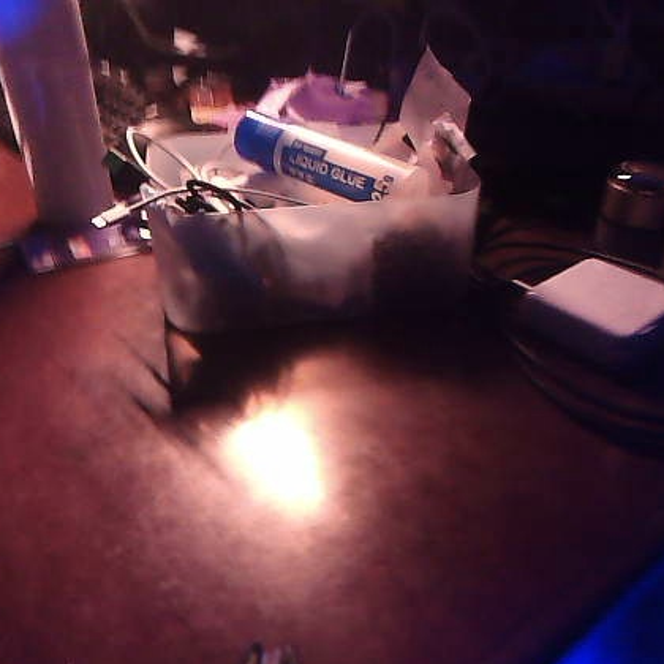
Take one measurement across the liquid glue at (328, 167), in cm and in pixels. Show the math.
Real size ≈ 3.6 cm
Edges: (321, 189), (339, 140)
Size in pixels = √((339 - 321)² + (189 - 140)²) = 52 px
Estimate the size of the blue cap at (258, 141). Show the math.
Real size ≈ 3.3 cm
Edges: (251, 159), (269, 117)
Size in pixels = √((269 - 251)² + (159 - 117)²) = 46 px
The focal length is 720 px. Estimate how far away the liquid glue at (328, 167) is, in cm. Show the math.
Depth = focal length × real size / size in pixels = 720 × 3.6 / 52 = 49.8 cm
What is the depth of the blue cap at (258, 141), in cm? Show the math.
Depth = focal length × real size / size in pixels = 720 × 3.3 / 46 = 51.7 cm
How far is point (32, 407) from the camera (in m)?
0.42
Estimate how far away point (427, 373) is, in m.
0.45
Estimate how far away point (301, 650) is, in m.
0.29
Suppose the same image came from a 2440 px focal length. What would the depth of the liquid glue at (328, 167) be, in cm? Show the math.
Depth = focal length × real size / size in pixels = 2440 × 3.6 / 52 = 168.9 cm
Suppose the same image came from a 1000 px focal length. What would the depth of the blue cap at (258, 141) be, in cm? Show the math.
Depth = focal length × real size / size in pixels = 1000 × 3.3 / 46 = 71.7 cm
